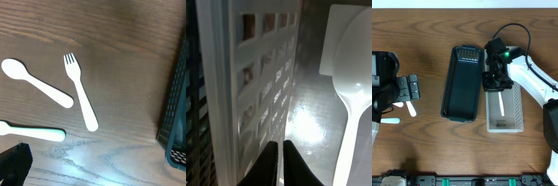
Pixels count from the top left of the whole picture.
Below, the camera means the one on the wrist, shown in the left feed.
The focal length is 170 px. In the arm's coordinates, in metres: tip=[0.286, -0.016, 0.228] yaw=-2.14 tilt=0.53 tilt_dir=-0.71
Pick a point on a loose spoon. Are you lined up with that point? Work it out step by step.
Loose spoon: pixel (46, 89)
Where the gripper would land: (96, 118)
Error right in the picture ≈ -0.098 m
Error up in the picture ≈ 0.055 m
Picture right, in the arm's axes = (cos(yaw), sin(yaw)) = (cos(-2.14), sin(-2.14)) = (-0.539, -0.842)
Picture up, in the arm's axes = (-sin(yaw), cos(yaw)) = (0.842, -0.539)
Move = error right × picture right + error up × picture up = -0.098 × (-0.539, -0.842) + 0.055 × (0.842, -0.539) = (0.099, 0.053) m
Goal = tip + move = (0.286, -0.016) + (0.099, 0.053) = (0.385, 0.037) m
Distance to move = √(0.099² + 0.053²) = 0.112 m
Lined up (within 0.02 m)? 0.112 ≥ 0.02, so no
